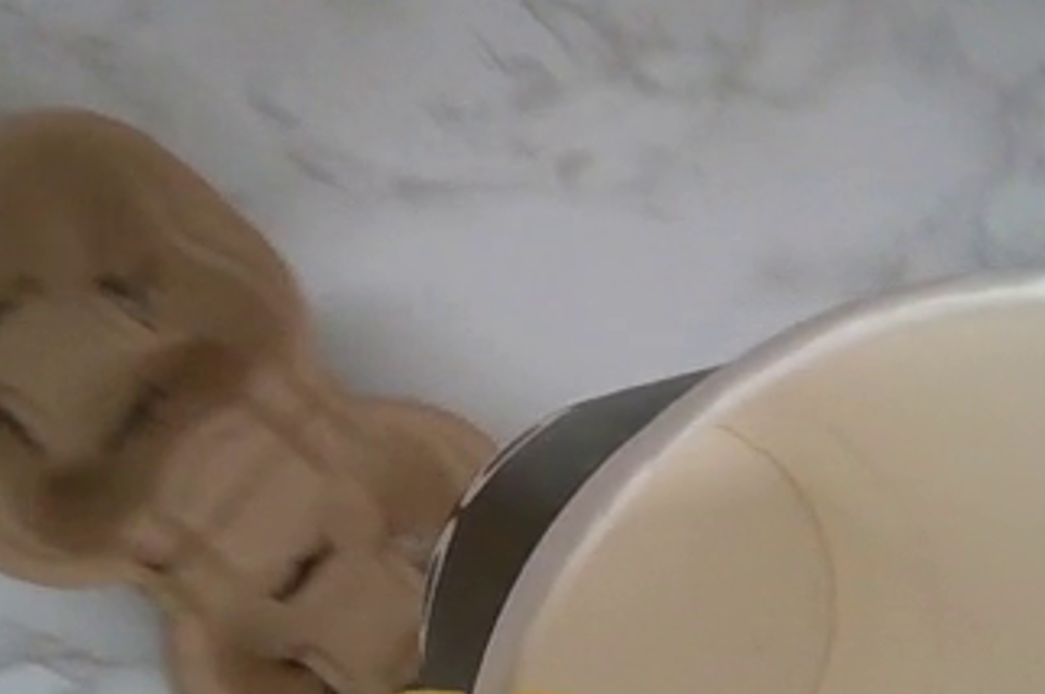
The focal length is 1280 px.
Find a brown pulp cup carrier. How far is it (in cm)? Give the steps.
Location: (63, 355)
Edges: (37, 580), (285, 267)
Size in pixels = √((285 − 37)² + (580 − 267)²) = 399 px
Real size ≈ 9.7 cm
Depth = focal length × real size / size in pixels = 1280 × 9.7 / 399 = 31.1 cm
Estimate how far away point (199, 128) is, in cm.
38.7
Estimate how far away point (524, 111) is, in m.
0.425
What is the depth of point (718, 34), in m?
0.456
